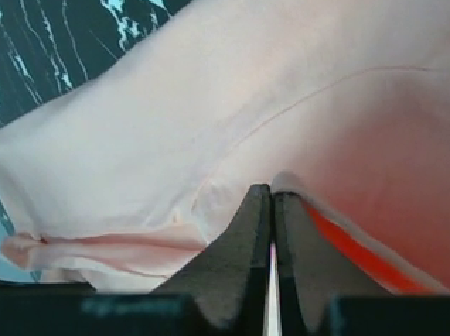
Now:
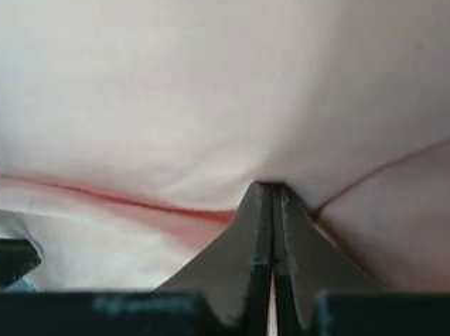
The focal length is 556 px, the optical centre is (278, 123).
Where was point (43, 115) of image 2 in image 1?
[88, 191]
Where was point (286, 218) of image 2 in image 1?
on the gripper
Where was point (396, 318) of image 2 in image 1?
on the gripper
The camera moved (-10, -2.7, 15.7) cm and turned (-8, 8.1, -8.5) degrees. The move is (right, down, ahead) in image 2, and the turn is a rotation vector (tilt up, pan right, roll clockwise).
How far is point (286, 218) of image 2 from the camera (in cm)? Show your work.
In image 1: it moves with the camera, so can't triangulate
Depth ≈ 11.4 cm
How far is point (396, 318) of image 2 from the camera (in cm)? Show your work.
In image 1: it moves with the camera, so can't triangulate
Depth ≈ 3.3 cm
